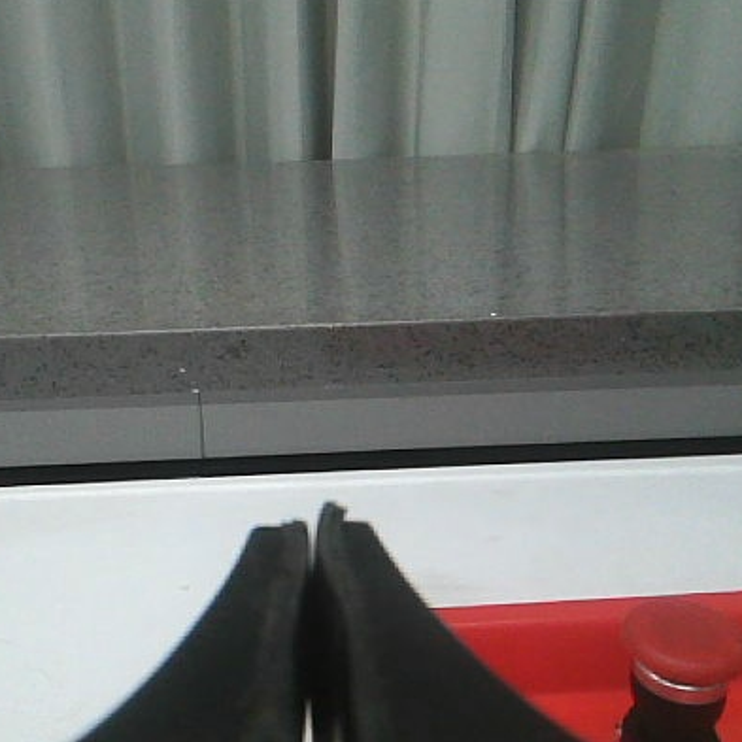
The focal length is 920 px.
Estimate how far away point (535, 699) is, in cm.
37.8
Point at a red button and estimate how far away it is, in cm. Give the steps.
Position in the image: (684, 673)
Edge pixels: (688, 599), (688, 703)
Size in pixels = 703 − 599 = 104 px
Actual size ≈ 3.5 cm
Distance from the camera = focal length × actual size / size in pixels = 920 × 3.5 / 104 = 31.0 cm
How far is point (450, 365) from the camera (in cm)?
54.9
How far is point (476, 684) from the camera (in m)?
0.078
